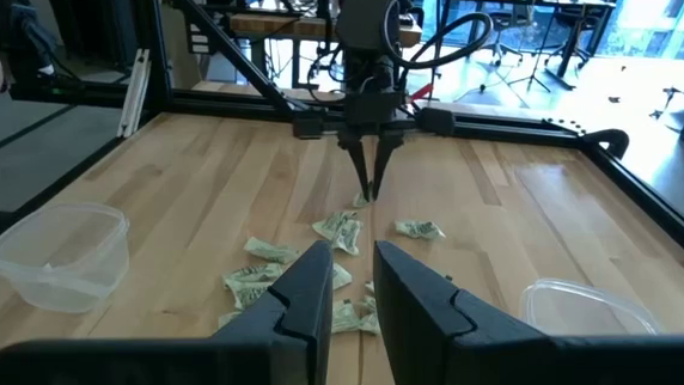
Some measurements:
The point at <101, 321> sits 30.2 cm from the camera.
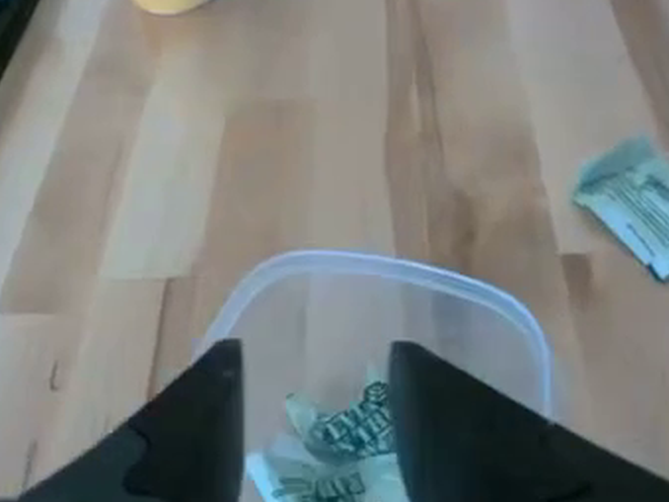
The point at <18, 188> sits 28.7 cm from the camera.
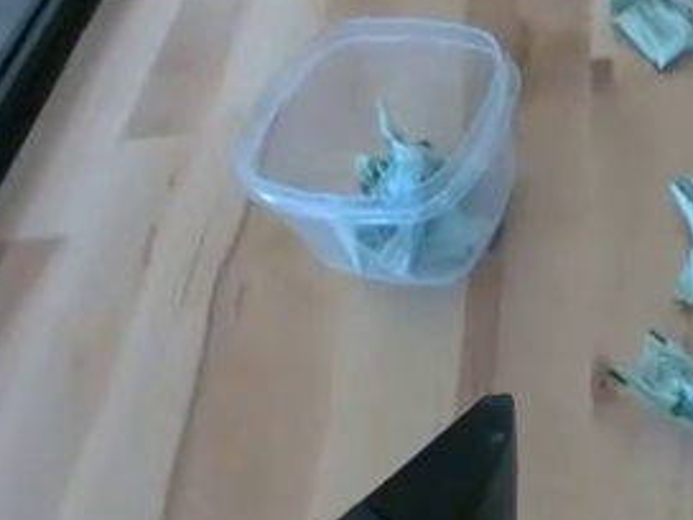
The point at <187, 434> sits 29.5 cm from the camera.
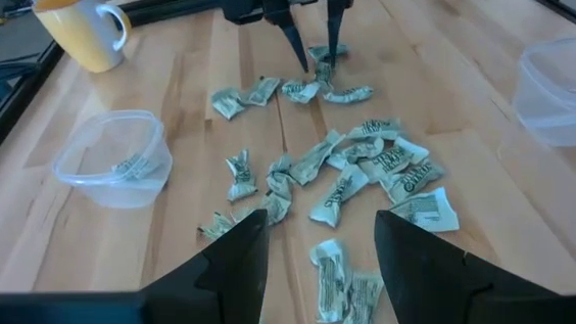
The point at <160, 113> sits 40.7 cm from the camera.
